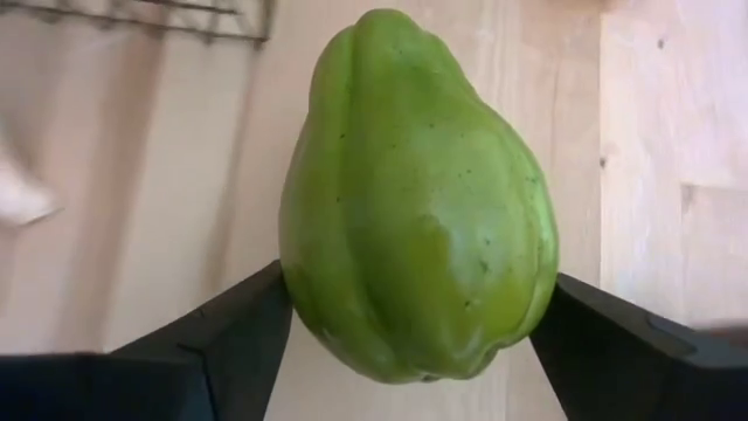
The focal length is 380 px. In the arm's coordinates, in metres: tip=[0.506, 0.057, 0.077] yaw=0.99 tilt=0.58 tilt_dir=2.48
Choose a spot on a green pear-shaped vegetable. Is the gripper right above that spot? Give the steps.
Green pear-shaped vegetable: pixel (418, 237)
Where the gripper would land: (414, 276)
Offset right in the picture ≈ -0.004 m
Offset up in the picture ≈ 0.006 m
Picture right, in the arm's axes = (cos(yaw), sin(yaw)) = (cos(0.99), sin(0.99)) = (0.549, 0.836)
Picture up, in the arm's axes = (-sin(yaw), cos(yaw)) = (-0.836, 0.549)
Move = offset right * picture right + offset up * picture up = -0.004 * (0.549, 0.836) + 0.006 * (-0.836, 0.549) = (-0.007, 0.000) m
Goal = tip + move = (0.506, 0.057) + (-0.007, 0.000) = (0.499, 0.057) m
Distance to move = sqrt((-0.007)^2 + 0.000^2) = 0.007 m
Lined up (within 0.02 m)? 0.007 < 0.02, so yes
